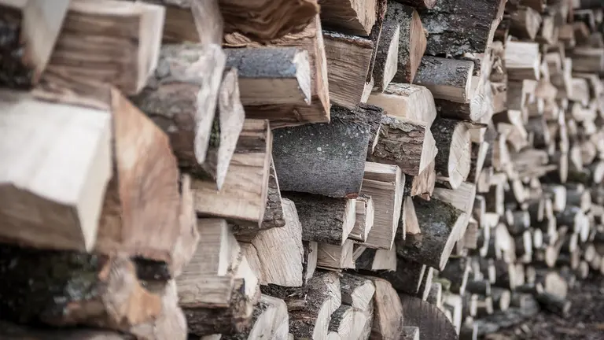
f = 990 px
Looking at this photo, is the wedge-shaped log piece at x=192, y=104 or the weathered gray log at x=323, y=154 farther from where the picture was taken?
weathered gray log
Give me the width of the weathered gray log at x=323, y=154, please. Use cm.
10.8
